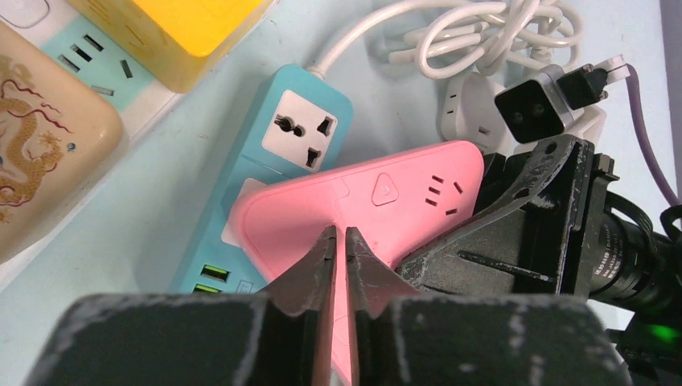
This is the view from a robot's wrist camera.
What is the true 3D distance from the spot at (141, 40) to the spot at (159, 271)? Use inches. Just the number.
=> 4.5
I'd like the distance from the camera to the spot at (71, 240). Use inches. Just the number.
=> 6.3
How far would I have to move to get from the spot at (211, 148) to the spot at (309, 158) in a straight line? Use inches. Just the number.
=> 2.1
Which is the closer of the two, the spot at (141, 40) or the spot at (211, 148)?
=> spot at (141, 40)
